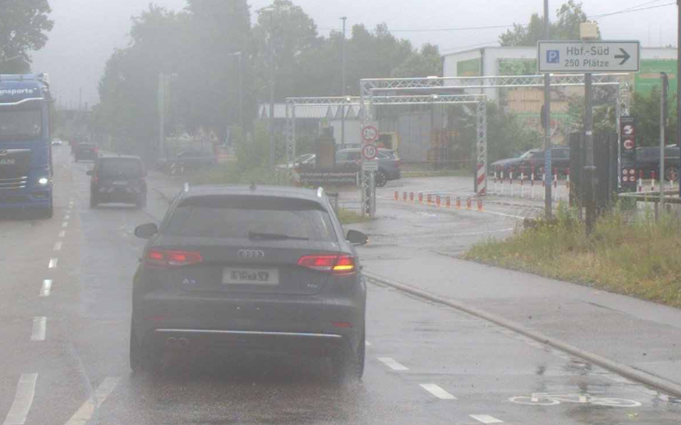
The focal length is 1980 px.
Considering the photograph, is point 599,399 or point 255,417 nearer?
point 255,417

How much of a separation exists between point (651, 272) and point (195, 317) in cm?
1183

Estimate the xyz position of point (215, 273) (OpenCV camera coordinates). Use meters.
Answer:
(-0.87, 0.43, 13.74)

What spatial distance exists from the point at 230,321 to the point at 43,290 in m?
10.4

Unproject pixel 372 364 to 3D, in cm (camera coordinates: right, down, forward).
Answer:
(22, 105, 1376)

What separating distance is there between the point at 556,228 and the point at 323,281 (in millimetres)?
19516

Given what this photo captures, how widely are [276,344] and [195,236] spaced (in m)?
0.93

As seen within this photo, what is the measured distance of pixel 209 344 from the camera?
13776mm

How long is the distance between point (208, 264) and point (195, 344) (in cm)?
56

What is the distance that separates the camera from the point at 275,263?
1374 cm

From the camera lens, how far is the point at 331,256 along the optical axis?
1377 cm

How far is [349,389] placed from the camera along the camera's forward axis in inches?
541

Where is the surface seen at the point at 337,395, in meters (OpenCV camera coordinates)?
(-0.02, 1.26, 13.68)

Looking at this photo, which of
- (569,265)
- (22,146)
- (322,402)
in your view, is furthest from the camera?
(22,146)

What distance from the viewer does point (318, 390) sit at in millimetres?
13791

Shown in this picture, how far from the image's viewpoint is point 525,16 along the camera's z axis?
3091 cm

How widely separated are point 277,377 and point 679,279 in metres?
10.9

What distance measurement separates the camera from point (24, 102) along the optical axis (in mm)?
53476

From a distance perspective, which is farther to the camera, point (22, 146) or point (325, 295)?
point (22, 146)

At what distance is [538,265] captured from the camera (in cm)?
2855

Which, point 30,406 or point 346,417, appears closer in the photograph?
point 30,406

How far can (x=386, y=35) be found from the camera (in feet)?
101

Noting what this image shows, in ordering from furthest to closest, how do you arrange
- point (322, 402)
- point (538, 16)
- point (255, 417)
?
point (538, 16) > point (322, 402) > point (255, 417)
